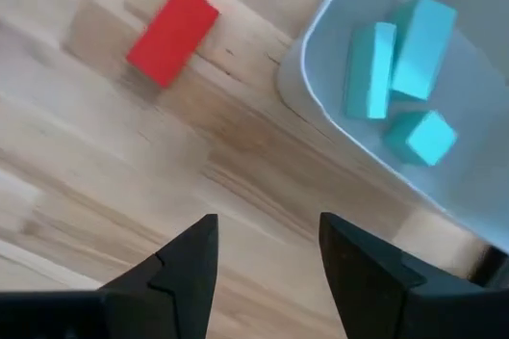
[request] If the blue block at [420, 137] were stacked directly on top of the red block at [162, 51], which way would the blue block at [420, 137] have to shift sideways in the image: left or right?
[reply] left
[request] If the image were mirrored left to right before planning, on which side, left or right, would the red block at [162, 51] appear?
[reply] right
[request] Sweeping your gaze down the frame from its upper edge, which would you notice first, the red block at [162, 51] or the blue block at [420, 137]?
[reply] the red block
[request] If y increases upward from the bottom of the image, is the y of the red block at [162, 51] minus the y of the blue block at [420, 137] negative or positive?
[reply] positive
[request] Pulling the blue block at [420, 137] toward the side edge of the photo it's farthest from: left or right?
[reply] left
